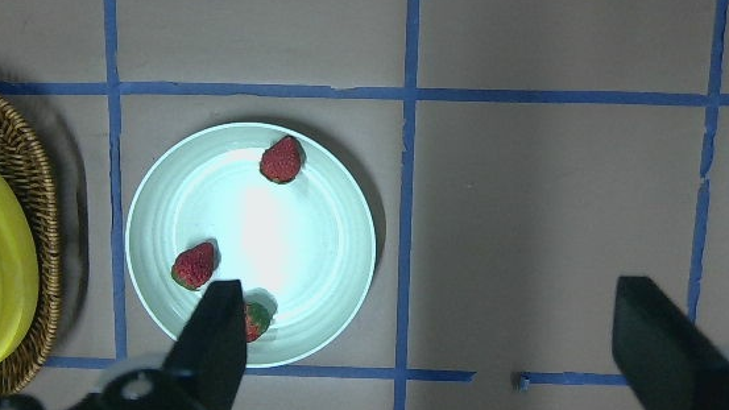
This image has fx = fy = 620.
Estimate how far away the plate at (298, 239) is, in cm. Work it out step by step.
True size ≈ 19.5 cm
Edges: (135, 197), (368, 284)
Size in pixels = √((368 − 135)² + (284 − 197)²) = 249 px
Distance from the camera = focal length × true size / size in pixels = 620 × 19.5 / 249 = 48.6 cm
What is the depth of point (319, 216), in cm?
49.6
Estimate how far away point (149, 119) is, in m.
0.497
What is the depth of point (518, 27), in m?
0.480
